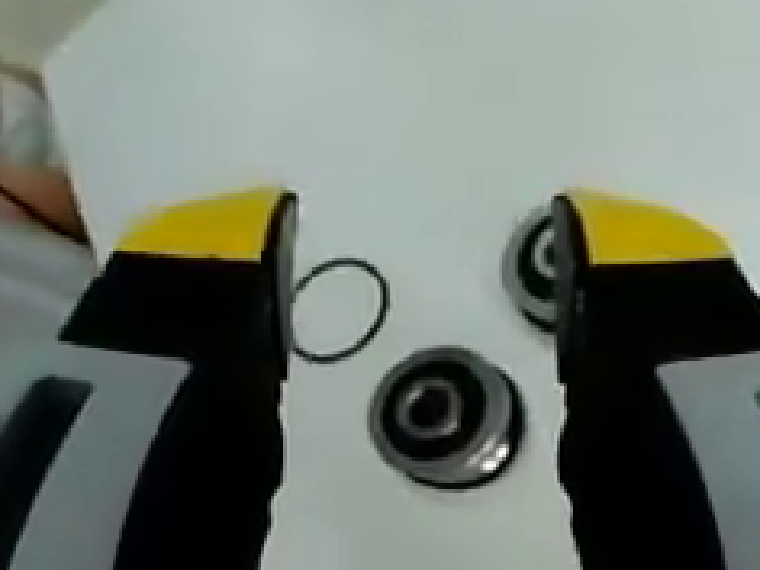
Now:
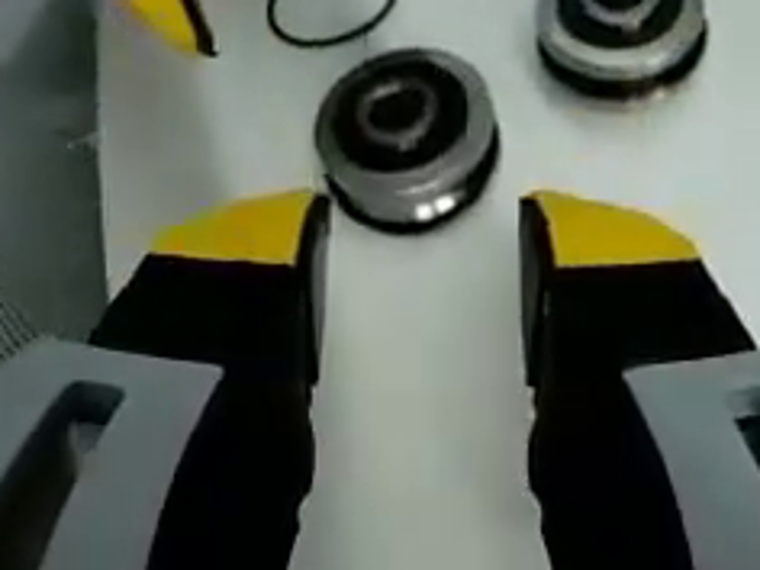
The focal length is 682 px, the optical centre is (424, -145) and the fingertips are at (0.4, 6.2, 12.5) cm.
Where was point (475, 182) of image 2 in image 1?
[512, 437]
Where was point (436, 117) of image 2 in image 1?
[461, 406]
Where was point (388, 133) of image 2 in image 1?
[429, 429]
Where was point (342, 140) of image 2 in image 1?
[397, 444]
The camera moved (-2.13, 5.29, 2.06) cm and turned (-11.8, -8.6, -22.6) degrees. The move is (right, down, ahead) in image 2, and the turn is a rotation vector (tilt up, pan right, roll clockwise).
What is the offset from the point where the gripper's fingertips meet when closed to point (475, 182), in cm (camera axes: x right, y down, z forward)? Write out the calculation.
Same point in image 1: (512, 437)
Lens distortion: too large to triangulate
Depth ≈ 13.6 cm
Right of the camera ≈ 1.1 cm
Down from the camera ≈ 7.1 cm
Offset = (right, down, depth) - fingertips = (1.1, 7.1, 13.6) - (0.4, 6.2, 12.5) = (0.7, 0.9, 1.1) cm
Between the fingers? maybe
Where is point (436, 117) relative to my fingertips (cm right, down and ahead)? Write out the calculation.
Same point in image 1: (461, 406)
Lens distortion: too large to triangulate
Depth ≈ 14.2 cm
Right of the camera ≈ 0.3 cm
Down from the camera ≈ 5.8 cm
Offset = (right, down, depth) - fingertips = (0.3, 5.8, 14.2) - (0.4, 6.2, 12.5) = (-0.1, -0.4, 1.7) cm
Between the fingers? no
